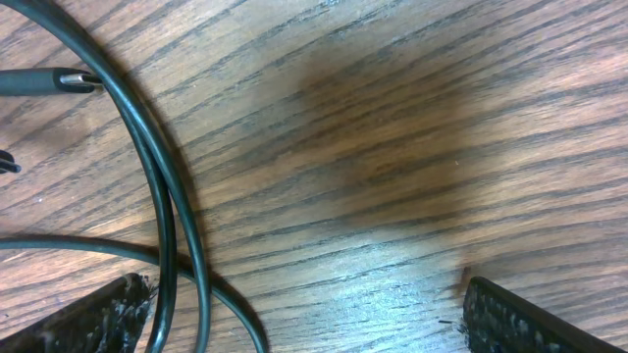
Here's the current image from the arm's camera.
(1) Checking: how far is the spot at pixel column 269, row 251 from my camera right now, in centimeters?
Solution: About 10.6 centimeters
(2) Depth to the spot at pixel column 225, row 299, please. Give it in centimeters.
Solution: About 11.2 centimeters
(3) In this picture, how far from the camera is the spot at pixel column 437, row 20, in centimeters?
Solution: About 7.9 centimeters
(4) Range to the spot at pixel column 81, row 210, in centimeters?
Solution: About 11.0 centimeters
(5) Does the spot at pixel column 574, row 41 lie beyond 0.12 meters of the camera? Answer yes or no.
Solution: No
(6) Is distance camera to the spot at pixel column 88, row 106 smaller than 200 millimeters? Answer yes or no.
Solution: Yes
